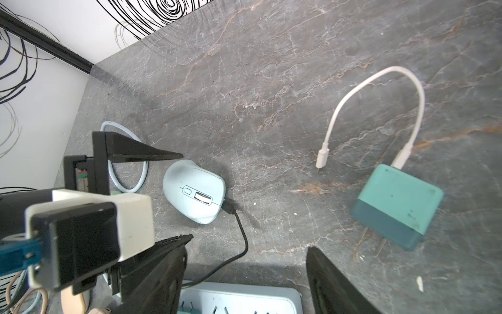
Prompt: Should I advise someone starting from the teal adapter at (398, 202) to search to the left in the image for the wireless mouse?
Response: yes

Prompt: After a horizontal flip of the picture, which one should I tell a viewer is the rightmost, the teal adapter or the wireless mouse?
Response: the wireless mouse

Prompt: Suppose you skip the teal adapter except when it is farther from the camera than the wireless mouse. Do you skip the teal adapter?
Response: yes

